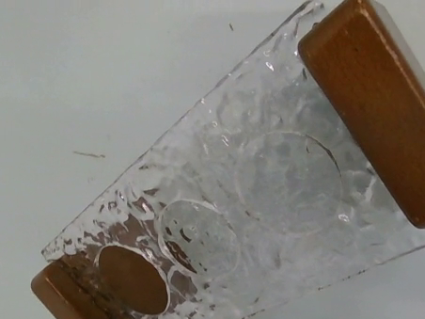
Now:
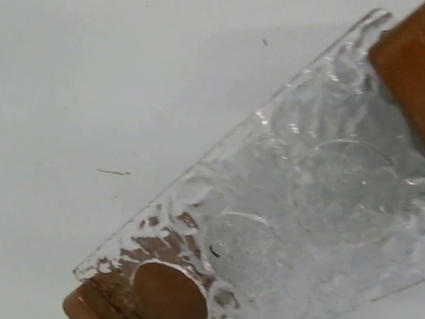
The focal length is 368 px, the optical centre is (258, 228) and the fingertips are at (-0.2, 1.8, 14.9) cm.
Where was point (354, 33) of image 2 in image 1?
[289, 24]
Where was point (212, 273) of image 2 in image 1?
[169, 257]
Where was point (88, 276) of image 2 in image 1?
[56, 257]
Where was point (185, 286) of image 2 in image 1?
[146, 269]
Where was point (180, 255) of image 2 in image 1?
[138, 239]
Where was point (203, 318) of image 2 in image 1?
[164, 301]
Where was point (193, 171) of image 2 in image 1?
[146, 158]
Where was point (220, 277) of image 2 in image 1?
[177, 261]
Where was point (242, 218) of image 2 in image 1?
[193, 205]
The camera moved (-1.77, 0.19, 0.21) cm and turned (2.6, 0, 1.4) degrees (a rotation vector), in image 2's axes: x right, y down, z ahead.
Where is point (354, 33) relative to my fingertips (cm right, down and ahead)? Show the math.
Match in image 1: (289, 24)
Lens distortion: small
With the camera's turn undone = (289, 24) rotated by (-2.6, 0, -1.4) degrees = (284, 45)
Parallax in x = 284 − 354 = -70 px
Pixels from centre = 284 − 258 = 26 px
Depth = (focal length × move right − pixels from centre × move ahead) / parallax = (368 × (-1.77) − 26 × 0.21) / (-70) = (-651.36 − 5.46) / (-70) = -656.82 / (-70) = 9.4 cm
Right of the camera = (x − centre x) × depth / focal length = (354 − 258) × 9.4 / 368 = 2.5 cm
Down from the camera = (y − centre y) × depth / focal length = (33 − 228) × 9.4 / 368 = -5.0 cm
From the fingertips = (right, down, depth) − fingertips = (2.5, -5.0, 9.4) − (-0.2, 1.8, 14.9) = (2.7, -6.8, -5.5) cm
Would the fingertips close on that exact spot? no
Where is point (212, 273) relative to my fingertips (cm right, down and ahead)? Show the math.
Match in image 1: (169, 257)
Lens distortion: small
With the camera's turn undone = (169, 257) rotated by (-2.6, 0, -1.4) degrees = (170, 276)
Parallax in x = 170 − 212 = -42 px
Pixels from centre = 170 − 258 = -88 px
Depth = (focal length × move right − pixels from centre × move ahead) / parallax = (368 × (-1.77) − (-88) × 0.21) / (-42) = (-651.36 − (-18.48)) / (-42) = -632.88 / (-42) = 15.1 cm
Right of the camera = (x − centre x) × depth / focal length = (212 − 258) × 15.1 / 368 = -1.9 cm
Down from the camera = (y − centre y) × depth / focal length = (273 − 228) × 15.1 / 368 = 1.8 cm
From the fingertips = (right, down, depth) − fingertips = (-1.9, 1.8, 15.1) − (-0.2, 1.8, 14.9) = (-1.7, 0.0, 0.2) cm
Would the fingertips close on that exact spot? yes
